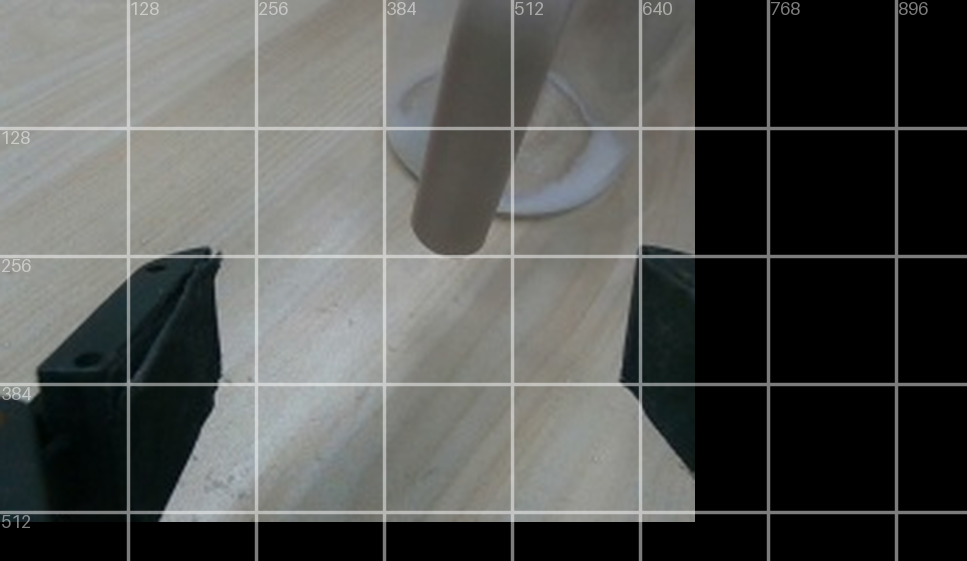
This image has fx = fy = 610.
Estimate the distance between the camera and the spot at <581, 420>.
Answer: 14.3 cm
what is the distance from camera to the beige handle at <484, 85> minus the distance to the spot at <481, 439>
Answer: -3.2 cm
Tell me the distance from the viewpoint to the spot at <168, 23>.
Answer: 22.1 cm
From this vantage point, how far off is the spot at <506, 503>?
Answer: 13.2 cm
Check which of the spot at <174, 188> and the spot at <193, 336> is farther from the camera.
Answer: the spot at <174, 188>
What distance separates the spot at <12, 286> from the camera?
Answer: 15.6 cm
